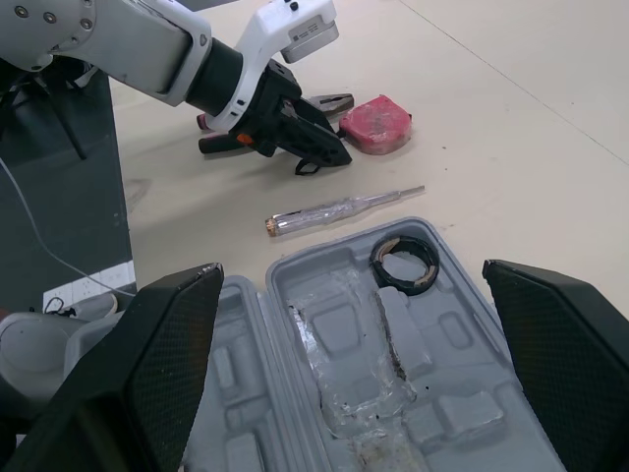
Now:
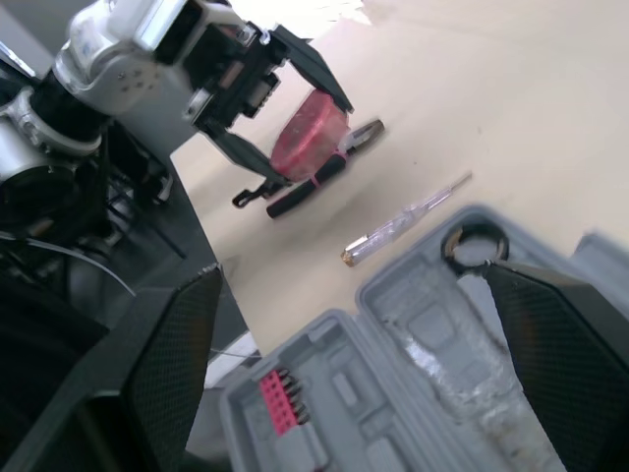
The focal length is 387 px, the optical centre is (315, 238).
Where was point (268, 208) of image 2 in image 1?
[201, 141]
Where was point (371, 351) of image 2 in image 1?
[267, 335]
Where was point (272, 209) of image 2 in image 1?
[205, 144]
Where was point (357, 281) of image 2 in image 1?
[274, 255]
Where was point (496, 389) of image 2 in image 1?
[380, 411]
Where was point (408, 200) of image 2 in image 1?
[353, 189]
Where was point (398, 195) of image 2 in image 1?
[345, 180]
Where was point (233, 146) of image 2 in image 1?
moved
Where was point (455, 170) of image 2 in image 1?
[408, 177]
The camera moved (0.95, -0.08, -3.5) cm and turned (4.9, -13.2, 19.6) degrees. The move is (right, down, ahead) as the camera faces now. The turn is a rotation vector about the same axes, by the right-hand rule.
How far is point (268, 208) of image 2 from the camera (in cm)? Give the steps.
In image 1: (201, 141)
Lens distortion: small
Corrected for the turn = (201, 141) rotated by (-4.9, 13.2, -19.6) degrees = (274, 205)
Parallax in x = 274 - 268 = 6 px, too small to triangulate
Estimated depth ~ 42.1 cm
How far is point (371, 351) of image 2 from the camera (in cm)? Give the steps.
In image 1: (267, 335)
Lens distortion: small
Corrected for the turn = (267, 335) rotated by (-4.9, 13.2, -19.6) degrees = (397, 367)
Parallax in x = 397 - 371 = 26 px
Pixels from centre = 397 - 315 = 82 px
Depth = (focal length * move right - pixels from centre * move ahead) / parallax = (387 * 0.95 - 82 * (-3.5)) / 26 = (367.65 - (-287)) / 26 = 654.65 / 26 = 25.2 cm
